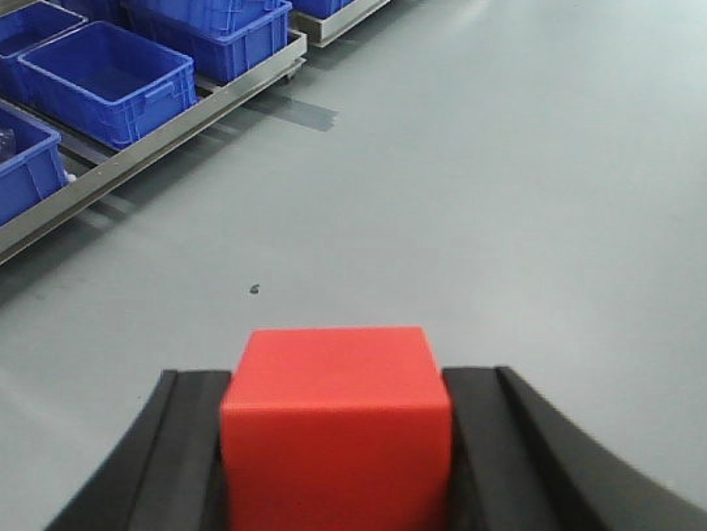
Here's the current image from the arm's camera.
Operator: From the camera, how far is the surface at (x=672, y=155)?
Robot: ~1.853 m
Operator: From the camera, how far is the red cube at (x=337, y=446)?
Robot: ~0.098 m
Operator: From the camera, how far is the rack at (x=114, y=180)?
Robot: ~1.817 m
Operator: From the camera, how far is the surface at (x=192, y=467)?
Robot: ~0.093 m
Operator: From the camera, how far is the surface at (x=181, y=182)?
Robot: ~2.013 m
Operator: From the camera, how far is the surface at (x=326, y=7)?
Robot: ~2.333 m
